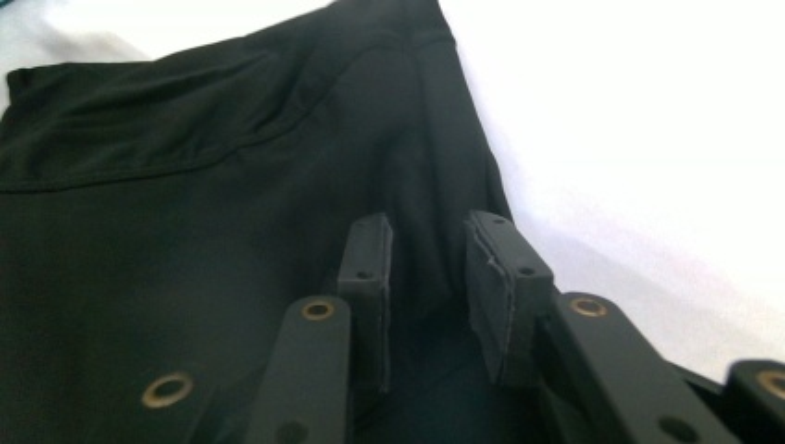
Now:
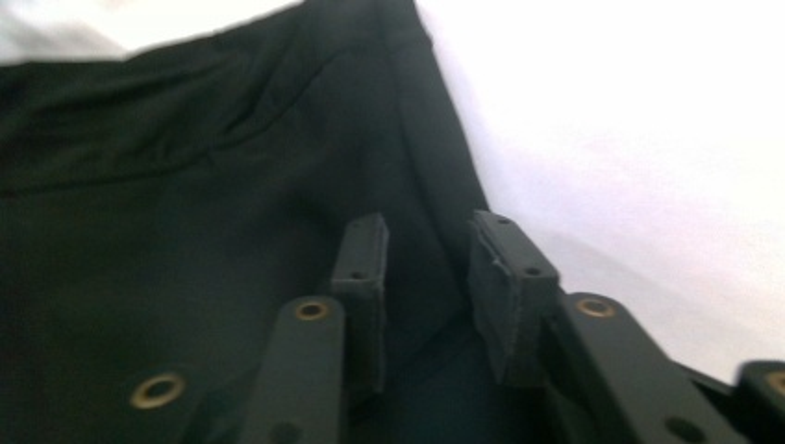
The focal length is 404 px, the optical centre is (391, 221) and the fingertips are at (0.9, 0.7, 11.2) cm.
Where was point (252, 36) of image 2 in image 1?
[281, 35]
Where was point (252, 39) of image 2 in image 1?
[281, 38]
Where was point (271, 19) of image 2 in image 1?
[300, 19]
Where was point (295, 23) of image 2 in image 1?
[323, 22]
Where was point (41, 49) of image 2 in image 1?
[71, 55]
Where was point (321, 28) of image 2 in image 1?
[348, 27]
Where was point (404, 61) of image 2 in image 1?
[428, 58]
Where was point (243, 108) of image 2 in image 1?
[272, 106]
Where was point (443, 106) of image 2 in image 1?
[463, 104]
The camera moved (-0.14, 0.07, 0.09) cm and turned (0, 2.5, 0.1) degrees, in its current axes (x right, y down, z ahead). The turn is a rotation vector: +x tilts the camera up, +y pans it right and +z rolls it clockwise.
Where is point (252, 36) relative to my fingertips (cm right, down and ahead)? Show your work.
Same point in image 1: (281, 35)
Lens distortion: small
With the camera's turn undone = (281, 35) rotated by (0, -2.5, -0.1) degrees = (261, 33)
Parallax in x = 261 - 252 = 9 px, too small to triangulate
Depth by eye: about 17.5 cm
Right of the camera = (x - centre x) * depth / focal length = (252 - 391) * 17.5 / 404 = -6.0 cm
Down from the camera = (y - centre y) * depth / focal length = (36 - 221) * 17.5 / 404 = -8.0 cm
From the fingertips = (right, down, depth) - fingertips = (-6.0, -8.0, 17.5) - (0.9, 0.7, 11.2) = (-6.9, -8.7, 6.3) cm
Between the fingers? no
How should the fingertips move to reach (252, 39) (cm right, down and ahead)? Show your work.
Same point in image 1: (281, 38)
Lens distortion: small
With the camera's turn undone = (281, 38) rotated by (0, -2.5, -0.1) degrees = (261, 36)
Parallax in x = 261 - 252 = 9 px, too small to triangulate
Depth by eye: about 17.5 cm
Right of the camera = (x - centre x) * depth / focal length = (252 - 391) * 17.5 / 404 = -6.0 cm
Down from the camera = (y - centre y) * depth / focal length = (39 - 221) * 17.5 / 404 = -7.9 cm
From the fingertips = (right, down, depth) - fingertips = (-6.0, -7.9, 17.5) - (0.9, 0.7, 11.2) = (-6.9, -8.6, 6.3) cm
Between the fingers? no
